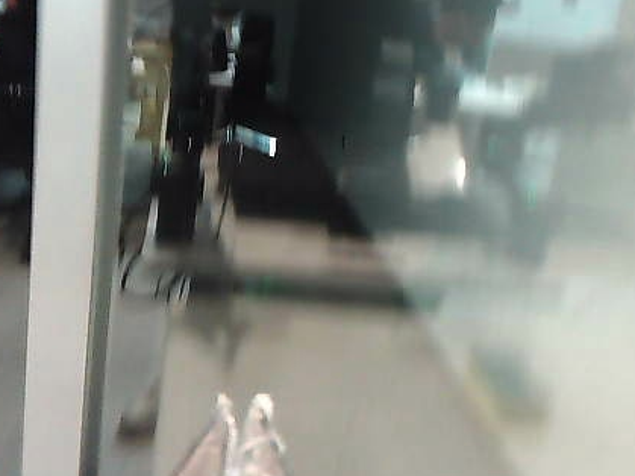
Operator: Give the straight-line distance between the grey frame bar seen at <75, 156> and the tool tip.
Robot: Approx. 0.330 meters.
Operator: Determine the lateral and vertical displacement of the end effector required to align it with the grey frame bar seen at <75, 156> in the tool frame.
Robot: Left by 0.128 meters, down by 0.114 meters.
